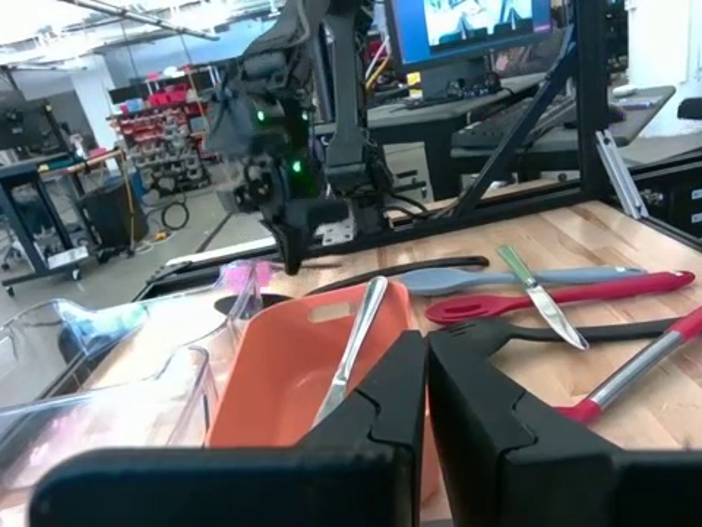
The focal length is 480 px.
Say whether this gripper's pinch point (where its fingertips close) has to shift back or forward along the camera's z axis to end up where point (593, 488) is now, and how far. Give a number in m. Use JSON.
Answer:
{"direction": "back", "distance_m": 0.071}

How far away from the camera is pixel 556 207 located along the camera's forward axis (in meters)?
0.661

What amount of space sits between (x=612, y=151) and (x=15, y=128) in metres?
4.183

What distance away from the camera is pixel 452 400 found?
0.080 metres

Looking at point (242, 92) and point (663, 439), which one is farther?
point (242, 92)

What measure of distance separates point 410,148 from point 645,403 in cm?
83.2

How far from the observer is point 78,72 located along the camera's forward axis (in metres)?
4.138

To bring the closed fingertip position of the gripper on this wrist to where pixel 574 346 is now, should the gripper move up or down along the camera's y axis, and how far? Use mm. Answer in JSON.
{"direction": "down", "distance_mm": 49}

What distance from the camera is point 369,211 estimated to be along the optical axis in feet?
2.295

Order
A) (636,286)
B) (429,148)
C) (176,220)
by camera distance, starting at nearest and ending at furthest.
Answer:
(636,286) < (429,148) < (176,220)

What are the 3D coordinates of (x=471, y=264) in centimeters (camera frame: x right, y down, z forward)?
(14.4, 0.1, 55.5)

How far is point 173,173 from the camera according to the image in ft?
13.724

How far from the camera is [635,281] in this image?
0.430m

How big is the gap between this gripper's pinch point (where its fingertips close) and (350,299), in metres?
0.309

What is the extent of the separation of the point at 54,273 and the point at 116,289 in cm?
76.1

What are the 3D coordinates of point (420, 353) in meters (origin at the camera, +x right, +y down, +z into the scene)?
(0.013, 0.017, 0.090)

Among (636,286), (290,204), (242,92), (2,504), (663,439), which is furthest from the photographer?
(290,204)

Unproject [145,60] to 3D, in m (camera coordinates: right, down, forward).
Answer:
(-1.737, -1.720, 4.130)

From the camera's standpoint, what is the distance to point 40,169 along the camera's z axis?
355.5 centimetres

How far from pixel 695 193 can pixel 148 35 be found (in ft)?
14.397

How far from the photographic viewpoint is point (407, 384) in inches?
3.01

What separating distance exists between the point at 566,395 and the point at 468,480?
30.4 cm

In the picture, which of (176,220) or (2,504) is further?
(176,220)

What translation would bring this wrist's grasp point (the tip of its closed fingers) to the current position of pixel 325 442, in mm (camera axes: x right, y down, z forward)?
(-20, 2, -50)

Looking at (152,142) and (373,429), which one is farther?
(152,142)

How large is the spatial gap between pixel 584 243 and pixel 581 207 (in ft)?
0.368

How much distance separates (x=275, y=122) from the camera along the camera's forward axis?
0.503 meters
